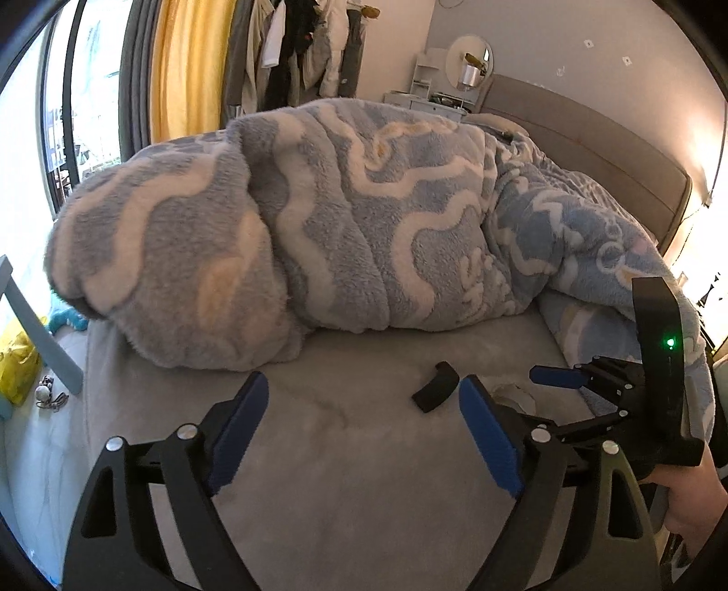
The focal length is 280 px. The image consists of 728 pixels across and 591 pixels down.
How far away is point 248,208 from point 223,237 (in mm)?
30

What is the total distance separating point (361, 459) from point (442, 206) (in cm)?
22.2

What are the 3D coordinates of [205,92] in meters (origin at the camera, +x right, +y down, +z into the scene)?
(-0.879, -1.181, 1.058)

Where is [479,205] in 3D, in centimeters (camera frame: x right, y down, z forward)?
(12.8, -10.5, 27.3)

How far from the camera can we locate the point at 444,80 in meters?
1.66

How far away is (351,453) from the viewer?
0.17 meters

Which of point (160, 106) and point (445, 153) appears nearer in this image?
point (445, 153)

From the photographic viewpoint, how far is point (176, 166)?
0.12 meters

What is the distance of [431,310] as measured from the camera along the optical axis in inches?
9.15

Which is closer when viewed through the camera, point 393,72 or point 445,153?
point 445,153

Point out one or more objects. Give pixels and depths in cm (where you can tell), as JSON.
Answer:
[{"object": "rolled blue-and-white fleece blanket", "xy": [296, 227], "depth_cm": 17.8}, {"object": "ring", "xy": [514, 395]}, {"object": "grey headboard", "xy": [591, 145]}, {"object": "window", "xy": [27, 159]}, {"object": "yellow bag", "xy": [16, 363]}]

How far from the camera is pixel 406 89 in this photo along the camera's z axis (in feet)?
6.22

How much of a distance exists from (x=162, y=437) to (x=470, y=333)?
0.30 meters

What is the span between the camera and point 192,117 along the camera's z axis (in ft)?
3.61

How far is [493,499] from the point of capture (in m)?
0.15

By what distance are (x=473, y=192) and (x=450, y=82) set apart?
2.22m

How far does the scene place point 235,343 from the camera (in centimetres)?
15.5

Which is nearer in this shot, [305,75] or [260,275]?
[260,275]
